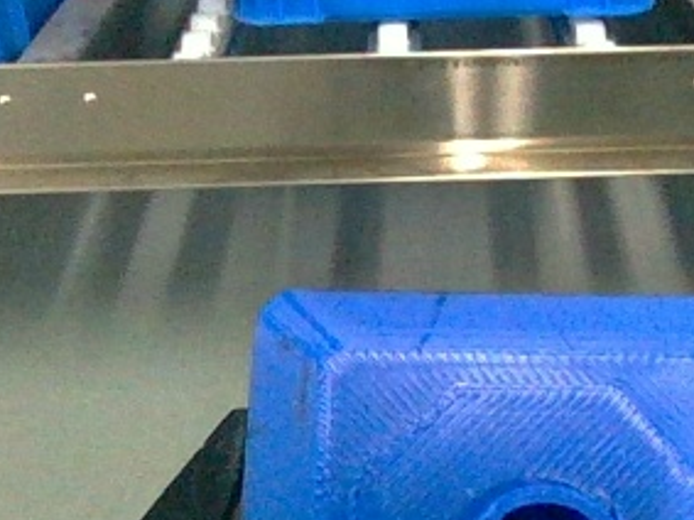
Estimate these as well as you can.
**Question:** Is it the case that pixel <207, 253> is closer to the camera than pixel <619, 477>? (Y/N)
**Answer:** N

**Question:** Between pixel <619, 477> and pixel <449, 25>, how far is it?
**Answer:** approximately 72.5 cm

**Question:** Please verify whether the lens is less than 4 cm from pixel <371, 401>. (Y/N)
**Answer:** N

**Question:** Roughly how far is pixel <371, 401> from pixel <655, 106> in the actual scene?
**Answer:** approximately 65.1 cm

